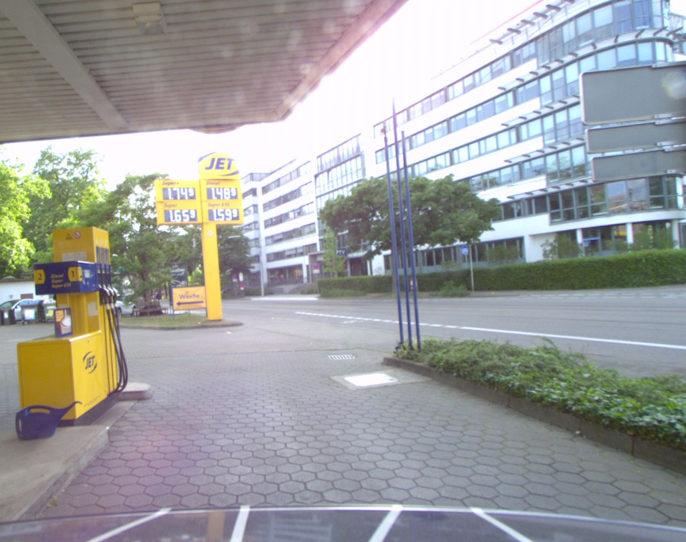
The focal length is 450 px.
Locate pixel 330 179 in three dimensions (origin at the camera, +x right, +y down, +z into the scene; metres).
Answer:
(-2.26, -12.35, 62.35)

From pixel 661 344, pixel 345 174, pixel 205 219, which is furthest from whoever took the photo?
pixel 345 174

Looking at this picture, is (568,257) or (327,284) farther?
(327,284)

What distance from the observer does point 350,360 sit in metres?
10.5

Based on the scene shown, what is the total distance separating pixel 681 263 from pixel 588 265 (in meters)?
3.86

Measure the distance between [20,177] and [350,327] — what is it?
30454 millimetres

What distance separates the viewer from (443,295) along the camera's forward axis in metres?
32.9

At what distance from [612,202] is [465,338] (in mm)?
28107

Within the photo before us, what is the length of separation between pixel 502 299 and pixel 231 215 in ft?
51.0

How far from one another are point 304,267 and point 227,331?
176 ft

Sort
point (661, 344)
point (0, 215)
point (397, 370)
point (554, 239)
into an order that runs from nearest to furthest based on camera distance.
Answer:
point (397, 370)
point (661, 344)
point (0, 215)
point (554, 239)

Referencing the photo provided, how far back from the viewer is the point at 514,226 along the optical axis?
42447 mm

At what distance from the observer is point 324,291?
1732 inches

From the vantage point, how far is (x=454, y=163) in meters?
47.2

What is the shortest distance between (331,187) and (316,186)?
4.73 meters

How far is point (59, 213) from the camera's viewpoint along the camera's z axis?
167 feet

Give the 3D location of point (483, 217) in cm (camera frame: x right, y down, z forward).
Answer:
(916, -368, 3412)

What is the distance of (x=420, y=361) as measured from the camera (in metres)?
8.22

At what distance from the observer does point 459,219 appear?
3248 cm

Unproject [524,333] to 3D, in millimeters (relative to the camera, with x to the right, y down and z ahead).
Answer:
(4844, 1771, 13973)

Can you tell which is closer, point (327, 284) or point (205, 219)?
point (205, 219)

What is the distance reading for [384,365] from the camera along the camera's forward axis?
8.70 metres

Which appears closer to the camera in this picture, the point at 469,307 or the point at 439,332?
the point at 439,332
